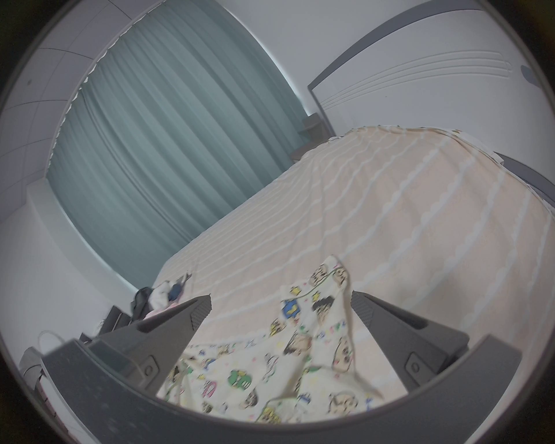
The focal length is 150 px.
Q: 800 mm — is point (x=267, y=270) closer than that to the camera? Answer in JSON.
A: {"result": true}
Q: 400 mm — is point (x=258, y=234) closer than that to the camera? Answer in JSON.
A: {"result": false}
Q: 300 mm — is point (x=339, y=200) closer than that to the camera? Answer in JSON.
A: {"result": false}
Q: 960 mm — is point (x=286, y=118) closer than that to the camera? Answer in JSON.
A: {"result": false}
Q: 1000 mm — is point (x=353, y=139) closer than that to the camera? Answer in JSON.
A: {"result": true}
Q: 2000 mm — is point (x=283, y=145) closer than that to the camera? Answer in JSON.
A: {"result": true}
